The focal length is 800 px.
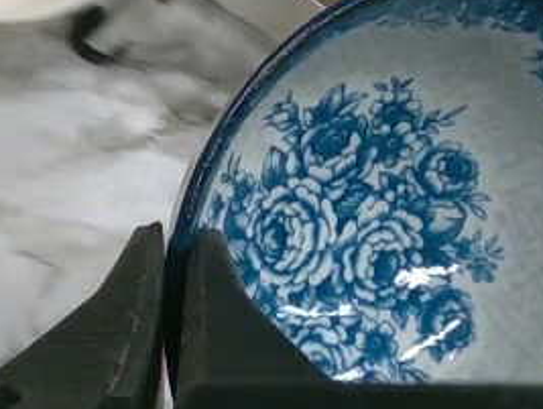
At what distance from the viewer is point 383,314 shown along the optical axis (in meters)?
0.186

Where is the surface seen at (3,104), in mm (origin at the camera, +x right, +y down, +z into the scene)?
(-98, -36, 283)

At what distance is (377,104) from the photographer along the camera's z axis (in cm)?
16.9

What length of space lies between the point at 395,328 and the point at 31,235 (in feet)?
0.482

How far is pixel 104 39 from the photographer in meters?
0.295

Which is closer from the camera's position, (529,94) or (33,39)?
(529,94)

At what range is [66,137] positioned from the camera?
295 millimetres

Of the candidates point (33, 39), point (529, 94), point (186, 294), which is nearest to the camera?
point (186, 294)

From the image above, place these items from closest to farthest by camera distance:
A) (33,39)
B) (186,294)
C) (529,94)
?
1. (186,294)
2. (529,94)
3. (33,39)

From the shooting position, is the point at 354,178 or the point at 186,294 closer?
the point at 186,294

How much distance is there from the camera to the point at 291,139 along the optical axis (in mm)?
164

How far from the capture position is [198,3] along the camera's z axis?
0.346 meters

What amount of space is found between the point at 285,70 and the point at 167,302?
53 mm

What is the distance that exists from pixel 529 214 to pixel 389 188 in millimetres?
36

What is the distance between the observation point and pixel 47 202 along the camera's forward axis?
285mm

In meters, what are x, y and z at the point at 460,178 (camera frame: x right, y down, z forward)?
(0.043, -0.006, 0.186)

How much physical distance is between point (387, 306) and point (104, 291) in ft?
0.300

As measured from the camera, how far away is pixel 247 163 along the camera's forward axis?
15.9cm

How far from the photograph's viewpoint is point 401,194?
18.3 cm

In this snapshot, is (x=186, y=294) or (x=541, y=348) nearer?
(x=186, y=294)

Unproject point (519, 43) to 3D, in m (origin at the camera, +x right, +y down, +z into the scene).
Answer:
(0.050, -0.033, 0.163)

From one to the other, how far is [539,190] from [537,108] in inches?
0.87

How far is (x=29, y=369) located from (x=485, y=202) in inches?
5.19
